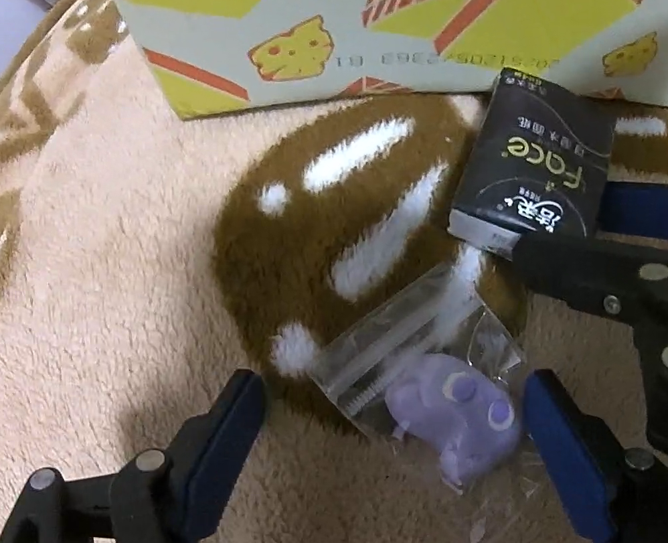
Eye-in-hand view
[request] How much distance separates the camera from point (446, 491)? Round it. Say it as you would aloud.
[reply] eleven centimetres
[request] From the camera's point of view, is point (477, 46) more than 8 centimetres away?
[reply] yes
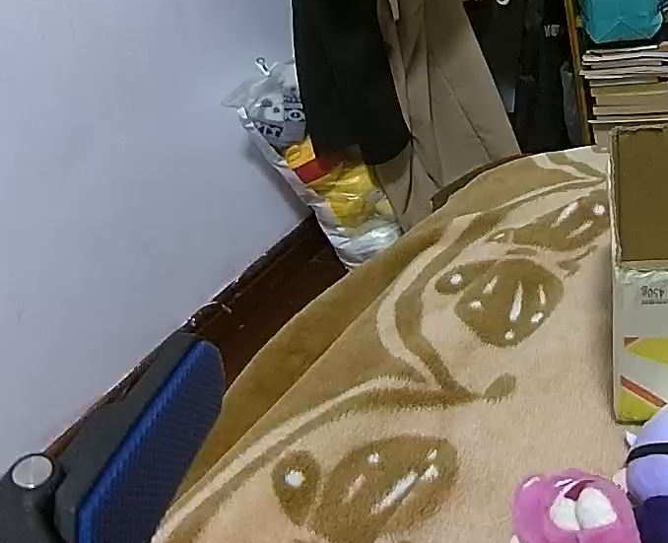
[request] How much distance separates the camera from point (538, 342)? Round it. Say it as you would aloud.
[reply] thirty-nine centimetres
[request] From the camera's point of view, is point (64, 345) more than 200 centimetres away?
[reply] no
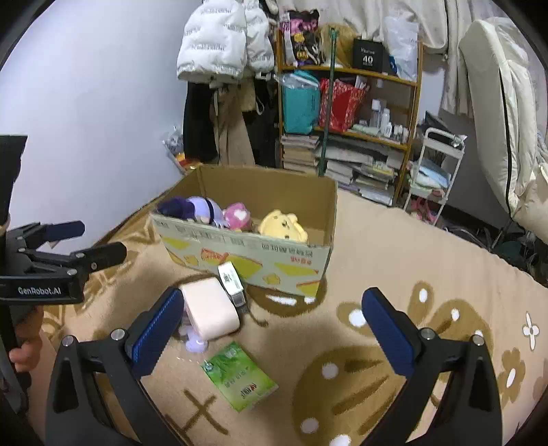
[request] How much distance separates the camera from point (345, 298)? Round it. Say it as you would aloud.
[reply] twenty-nine centimetres
[request] From the camera's point of view, is point (267, 178) more than 20 centimetres away?
[reply] yes
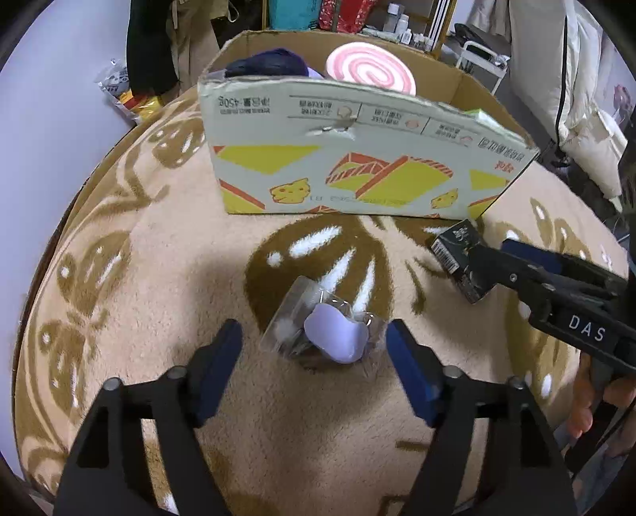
[request] How much distance separates the camera from point (413, 133)? Round it. Say it as you would aloud.
[reply] twelve centimetres
[request] From the camera's point of view, is point (349, 223) more than 11 centimetres away?
[reply] yes
